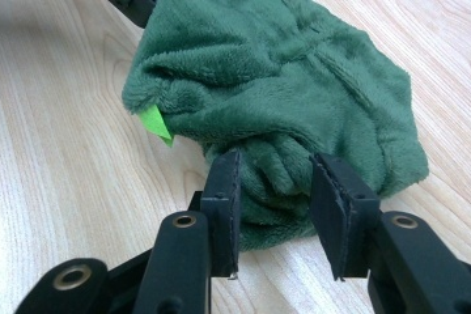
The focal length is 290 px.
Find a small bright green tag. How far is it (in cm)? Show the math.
Position in the image: (153, 124)
Edges: (146, 109), (167, 146)
Size in pixels = √((167 - 146)² + (146 - 109)²) = 43 px
True size ≈ 2.0 cm
Depth = focal length × true size / size in pixels = 290 × 2.0 / 43 = 13.5 cm
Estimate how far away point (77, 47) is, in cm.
20.0
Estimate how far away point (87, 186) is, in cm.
15.3
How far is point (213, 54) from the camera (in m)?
0.12
